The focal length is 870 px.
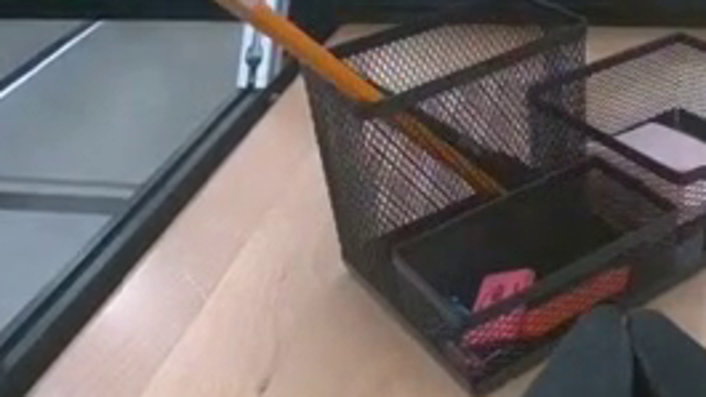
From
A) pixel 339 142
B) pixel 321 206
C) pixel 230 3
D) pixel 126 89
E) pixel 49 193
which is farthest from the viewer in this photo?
pixel 126 89

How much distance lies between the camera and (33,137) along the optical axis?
257.3 cm

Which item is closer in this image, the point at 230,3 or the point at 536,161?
the point at 230,3

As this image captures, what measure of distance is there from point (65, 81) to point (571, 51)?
8.949 ft

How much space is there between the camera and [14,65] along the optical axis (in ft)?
9.928

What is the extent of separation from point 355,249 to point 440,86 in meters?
0.090

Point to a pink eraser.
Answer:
(499, 291)

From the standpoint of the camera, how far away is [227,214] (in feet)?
1.469

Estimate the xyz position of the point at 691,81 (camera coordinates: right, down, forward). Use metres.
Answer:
(0.178, -0.063, 0.431)

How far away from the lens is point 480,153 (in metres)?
0.350

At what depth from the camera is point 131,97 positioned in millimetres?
2713

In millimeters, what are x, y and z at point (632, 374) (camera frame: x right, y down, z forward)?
(27, 17, 80)

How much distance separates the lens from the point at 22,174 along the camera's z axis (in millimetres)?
2379

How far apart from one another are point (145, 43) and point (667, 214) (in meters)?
2.906

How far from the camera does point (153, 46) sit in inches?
119.67

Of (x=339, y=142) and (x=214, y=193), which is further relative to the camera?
(x=214, y=193)

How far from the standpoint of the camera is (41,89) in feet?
9.338

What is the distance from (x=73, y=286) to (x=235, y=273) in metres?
0.069
